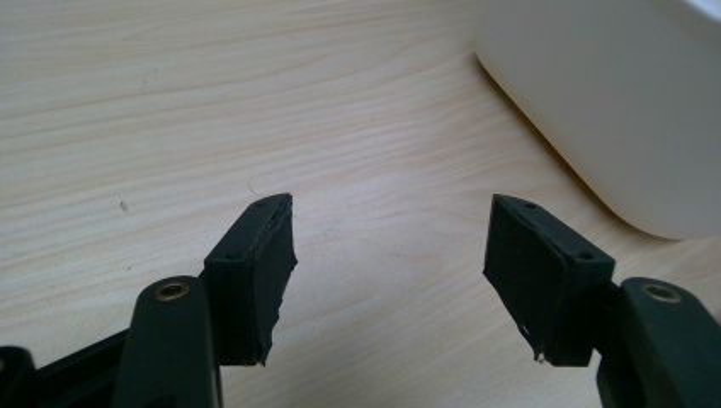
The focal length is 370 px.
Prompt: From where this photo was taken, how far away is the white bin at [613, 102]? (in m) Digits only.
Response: 0.152

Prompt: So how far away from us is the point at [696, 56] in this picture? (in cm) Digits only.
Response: 12.0

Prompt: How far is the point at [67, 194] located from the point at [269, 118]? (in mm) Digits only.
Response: 93

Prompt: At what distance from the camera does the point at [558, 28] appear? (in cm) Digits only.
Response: 16.4

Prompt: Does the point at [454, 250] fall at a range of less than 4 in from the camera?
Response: no

